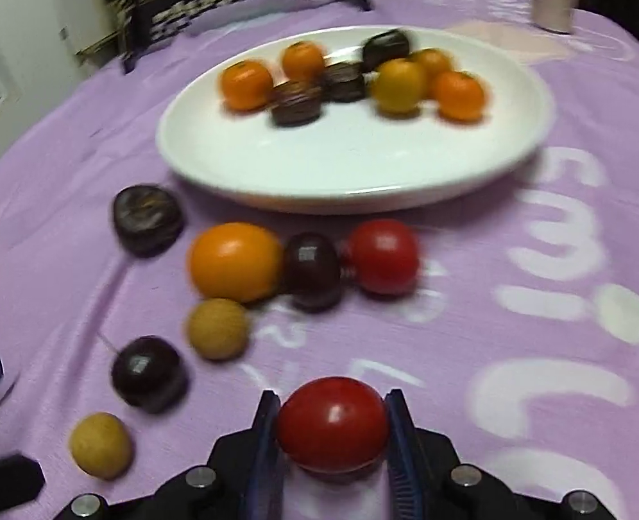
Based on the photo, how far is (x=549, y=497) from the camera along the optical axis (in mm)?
97

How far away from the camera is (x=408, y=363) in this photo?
141mm

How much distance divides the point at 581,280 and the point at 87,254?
0.268 metres

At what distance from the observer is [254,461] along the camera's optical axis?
81 mm

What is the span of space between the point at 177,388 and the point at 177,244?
91 millimetres

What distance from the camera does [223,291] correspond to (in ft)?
0.511

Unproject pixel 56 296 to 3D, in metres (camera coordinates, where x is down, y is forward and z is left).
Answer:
(0.017, 0.194, 0.155)

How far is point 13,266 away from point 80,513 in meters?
0.241

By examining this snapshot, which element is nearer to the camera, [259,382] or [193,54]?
[259,382]

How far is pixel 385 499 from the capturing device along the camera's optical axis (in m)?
0.109

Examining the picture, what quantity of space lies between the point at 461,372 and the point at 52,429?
0.589ft

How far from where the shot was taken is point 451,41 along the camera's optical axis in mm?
284

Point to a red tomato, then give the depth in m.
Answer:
(332, 425), 0.097 m

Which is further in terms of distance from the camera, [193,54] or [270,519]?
[193,54]

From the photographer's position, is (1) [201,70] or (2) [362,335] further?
(1) [201,70]

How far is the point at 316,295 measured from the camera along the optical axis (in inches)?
6.09

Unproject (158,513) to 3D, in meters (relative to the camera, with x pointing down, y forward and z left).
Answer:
(0.048, 0.060, 0.032)

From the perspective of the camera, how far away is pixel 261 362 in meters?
0.152
